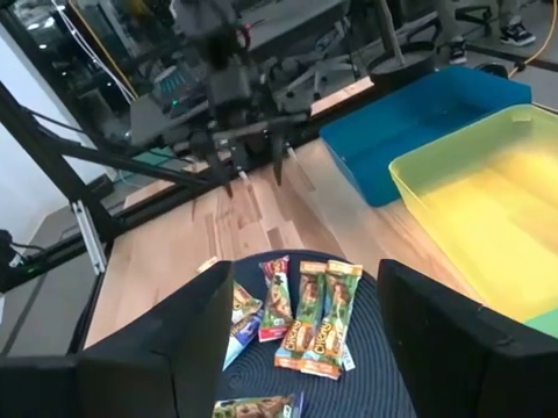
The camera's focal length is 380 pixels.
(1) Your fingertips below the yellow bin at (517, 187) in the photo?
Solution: yes
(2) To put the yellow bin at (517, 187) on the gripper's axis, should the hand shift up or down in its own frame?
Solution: down
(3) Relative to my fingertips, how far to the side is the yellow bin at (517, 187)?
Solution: 28.6 centimetres right
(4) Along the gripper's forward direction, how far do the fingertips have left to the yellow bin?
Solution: 33.6 centimetres
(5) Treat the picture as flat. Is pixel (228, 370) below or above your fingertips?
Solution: below
